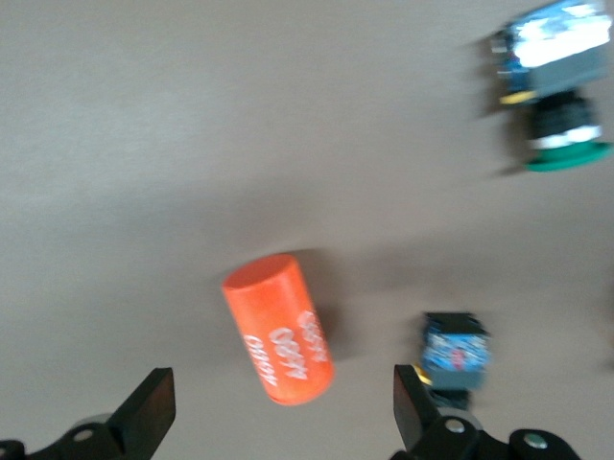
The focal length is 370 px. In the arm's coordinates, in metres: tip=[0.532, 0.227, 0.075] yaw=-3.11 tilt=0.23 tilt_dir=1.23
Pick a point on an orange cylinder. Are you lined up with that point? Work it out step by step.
Orange cylinder: pixel (278, 329)
Going straight down, the gripper lands at: (299, 316)
Offset right in the image ≈ -0.011 m
Offset up in the image ≈ -0.006 m
Image right, in the arm's axes = (cos(yaw), sin(yaw)) = (cos(-3.11), sin(-3.11)) = (-1.000, -0.032)
Image up, in the arm's axes = (-sin(yaw), cos(yaw)) = (0.032, -1.000)
Move = offset right · image right + offset up · image up = -0.011 · (-1.000, -0.032) + (-0.006) · (0.032, -1.000) = (0.011, 0.006) m
Goal = tip + move = (0.532, 0.227) + (0.011, 0.006) = (0.543, 0.233) m
Distance to move = √(0.011² + 0.006²) = 0.013 m
Lined up (within 0.02 m)? 0.013 < 0.02, so yes
